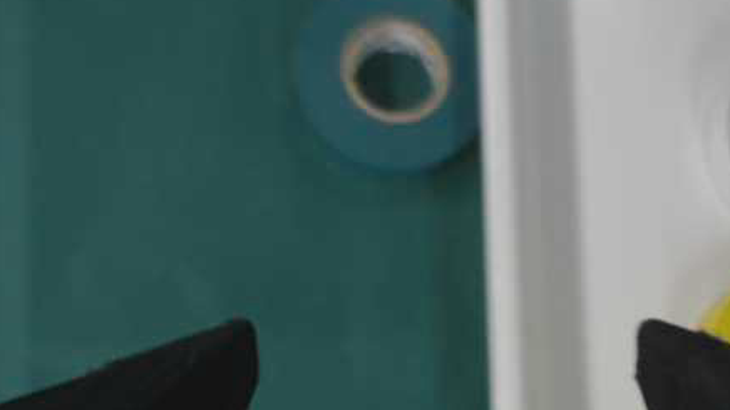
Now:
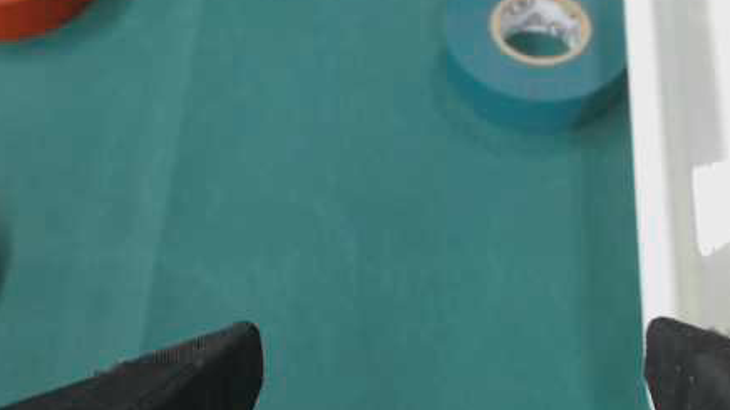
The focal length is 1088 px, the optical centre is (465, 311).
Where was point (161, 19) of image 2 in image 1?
out of view
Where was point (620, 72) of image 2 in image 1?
[476, 132]
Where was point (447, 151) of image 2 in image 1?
[303, 210]
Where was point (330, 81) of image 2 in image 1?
[176, 124]
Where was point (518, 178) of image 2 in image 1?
[374, 240]
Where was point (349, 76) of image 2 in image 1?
[195, 118]
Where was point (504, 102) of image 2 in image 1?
[359, 167]
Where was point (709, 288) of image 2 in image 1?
[553, 361]
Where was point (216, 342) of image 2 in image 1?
on the gripper
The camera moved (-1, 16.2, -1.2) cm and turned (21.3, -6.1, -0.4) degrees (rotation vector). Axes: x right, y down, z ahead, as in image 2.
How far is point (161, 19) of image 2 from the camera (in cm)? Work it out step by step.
Match in image 1: out of view, so can't triangulate
Estimated depth ≈ 40.8 cm
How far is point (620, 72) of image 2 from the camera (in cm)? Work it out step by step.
Match in image 1: (476, 132)
Lens distortion: small
With the camera's turn undone = (476, 132) rotated by (-21.3, 6.1, 0.4) degrees = (594, 542)
Shift in y = 542 - 72 = 470 px
Pixels from centre = 542 - 311 = 231 px
Depth = (focal length × move down - pixels from centre × move ahead) / shift = (1088 × 16.2 - 231 × (-1.2)) / 470 = (17625.6 - (-277.2)) / 470 = 17902.8 / 470 = 38.1 cm
